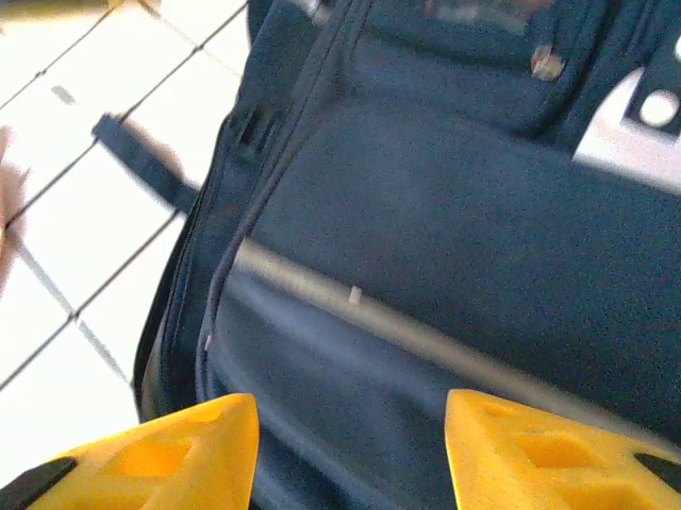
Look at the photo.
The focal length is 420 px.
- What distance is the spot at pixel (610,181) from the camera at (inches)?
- About 7.2 inches.
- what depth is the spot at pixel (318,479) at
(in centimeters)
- Somewhere near 15.8 centimeters.
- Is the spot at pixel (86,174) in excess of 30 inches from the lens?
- Nope
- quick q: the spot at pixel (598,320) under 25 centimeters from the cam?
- Yep
